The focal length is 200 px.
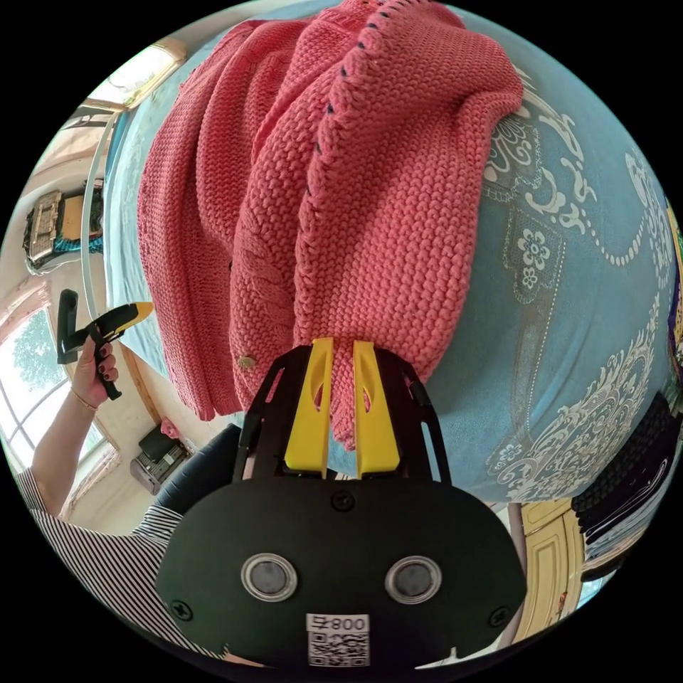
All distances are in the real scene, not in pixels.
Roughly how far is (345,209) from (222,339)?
0.678ft

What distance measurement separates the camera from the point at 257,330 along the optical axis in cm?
16.6

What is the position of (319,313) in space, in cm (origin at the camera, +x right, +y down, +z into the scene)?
(-1.7, -2.4, 14.4)

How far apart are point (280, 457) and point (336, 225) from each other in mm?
127

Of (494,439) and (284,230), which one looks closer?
(284,230)

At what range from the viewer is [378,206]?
10.6 cm

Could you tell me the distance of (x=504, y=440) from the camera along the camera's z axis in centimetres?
17.1

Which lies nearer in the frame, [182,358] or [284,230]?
[284,230]

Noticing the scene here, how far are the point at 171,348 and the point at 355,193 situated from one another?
0.889 feet

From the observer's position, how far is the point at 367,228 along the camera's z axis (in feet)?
0.37

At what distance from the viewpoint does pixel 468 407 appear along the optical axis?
171 millimetres

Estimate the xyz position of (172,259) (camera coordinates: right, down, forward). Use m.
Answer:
(-0.181, -0.092, 0.154)

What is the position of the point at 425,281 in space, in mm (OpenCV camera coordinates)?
(49, -38, 108)

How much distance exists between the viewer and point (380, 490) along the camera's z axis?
0.05 m

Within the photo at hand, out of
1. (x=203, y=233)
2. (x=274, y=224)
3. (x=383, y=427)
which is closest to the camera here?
(x=383, y=427)

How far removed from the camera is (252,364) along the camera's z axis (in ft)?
0.59

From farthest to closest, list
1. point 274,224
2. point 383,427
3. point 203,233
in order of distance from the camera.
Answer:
point 203,233 > point 274,224 > point 383,427

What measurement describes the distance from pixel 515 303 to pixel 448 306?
8.0cm

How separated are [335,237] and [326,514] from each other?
0.14 m

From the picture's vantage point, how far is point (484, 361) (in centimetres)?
14.9

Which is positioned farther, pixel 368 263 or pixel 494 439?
pixel 494 439

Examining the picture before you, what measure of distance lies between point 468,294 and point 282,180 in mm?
153

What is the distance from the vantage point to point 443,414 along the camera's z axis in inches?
7.15
